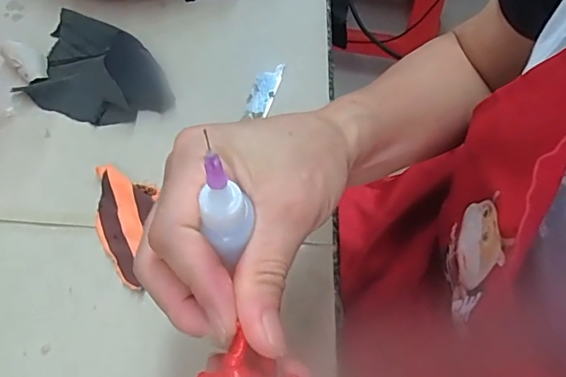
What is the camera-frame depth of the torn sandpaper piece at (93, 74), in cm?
42.3
